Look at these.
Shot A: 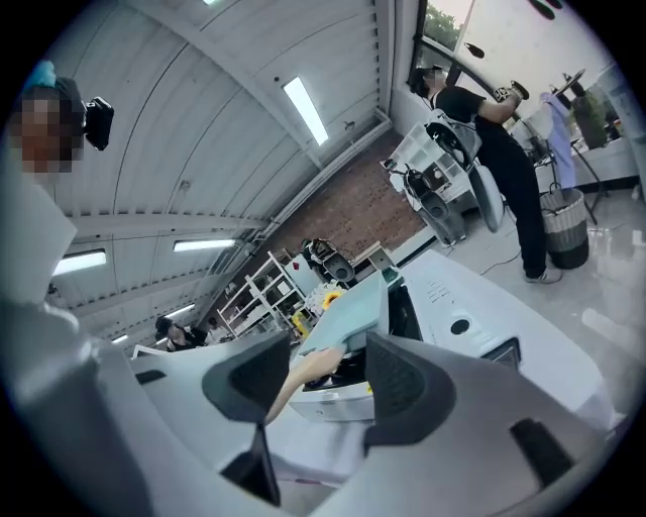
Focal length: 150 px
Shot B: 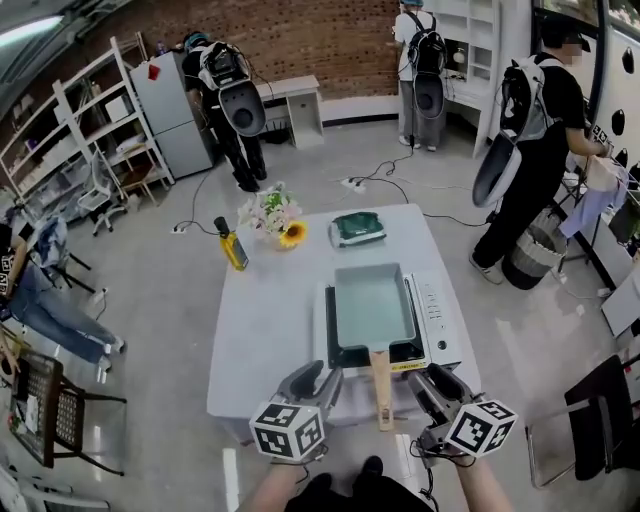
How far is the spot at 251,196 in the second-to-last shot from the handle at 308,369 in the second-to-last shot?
3.22 m

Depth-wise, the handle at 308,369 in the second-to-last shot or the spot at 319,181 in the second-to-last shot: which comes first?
the handle at 308,369 in the second-to-last shot

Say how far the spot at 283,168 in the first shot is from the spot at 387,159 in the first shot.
2.23 m

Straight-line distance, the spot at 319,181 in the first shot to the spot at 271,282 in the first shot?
2.54 m

